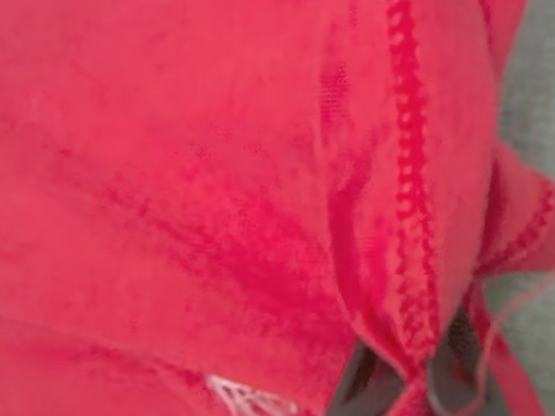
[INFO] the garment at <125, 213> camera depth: 150 millimeters.
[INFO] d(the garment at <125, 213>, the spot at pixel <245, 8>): 55 millimeters.
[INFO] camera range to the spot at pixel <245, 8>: 136 millimeters.
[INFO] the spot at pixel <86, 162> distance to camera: 158 millimeters.
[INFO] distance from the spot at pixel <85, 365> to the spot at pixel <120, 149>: 55 millimeters.
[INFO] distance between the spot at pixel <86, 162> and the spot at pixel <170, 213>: 27 millimeters.
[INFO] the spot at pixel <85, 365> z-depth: 159 millimeters.
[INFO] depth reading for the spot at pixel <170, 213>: 146 millimeters.
